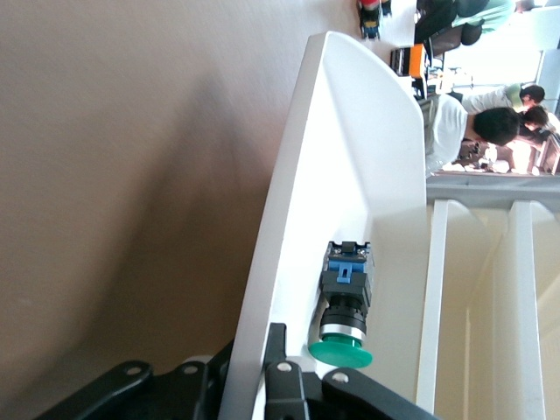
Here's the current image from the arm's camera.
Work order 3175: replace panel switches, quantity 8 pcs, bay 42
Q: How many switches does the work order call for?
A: 8 pcs
Q: What's the camera-distance offset of the spot at pixel 392,365 beyond the button at 343,306? (Unit: centimetres)
A: 4.5
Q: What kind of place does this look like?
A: It looks like an indoor workspace with people in the background.
Q: depth of the spot at pixel 254,120
(Unit: centimetres)
A: 29.2
Q: How far is the button at 343,306 located from the spot at pixel 109,76? (Unit: centimetres)
A: 19.9
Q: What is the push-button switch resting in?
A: A white bin
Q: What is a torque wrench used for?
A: It is used to tighten a bolt or nut to a set torque.
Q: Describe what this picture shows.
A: A black gripper reaches towards a green push-button switch in a white bin, with more bins alongside and people in the background.
